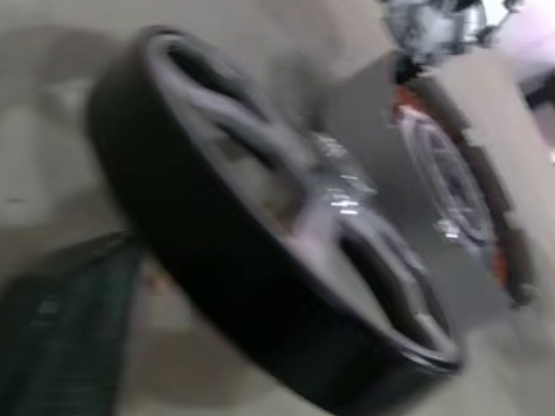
- Out of the point at (x=134, y=256) and the point at (x=381, y=2), which is closer in?
- The point at (x=134, y=256)
- Say whether the point at (x=241, y=79) sits closer to the lens than the point at (x=371, y=81) does. Answer yes or no.
- Yes
- Find the distance between the point at (x=146, y=122) and the camera.
- 9.6 centimeters
- What's the distance from my viewpoint to the point at (x=86, y=44)?
- 14.9 centimeters
- Distance of the point at (x=239, y=104) from the lens?
- 12.7 centimeters
- Q: distance between the point at (x=371, y=81) and the point at (x=381, y=2)?
- 2.7 centimeters
- What's the distance between the point at (x=134, y=256) and the point at (x=239, y=104)?
- 4.0 centimeters
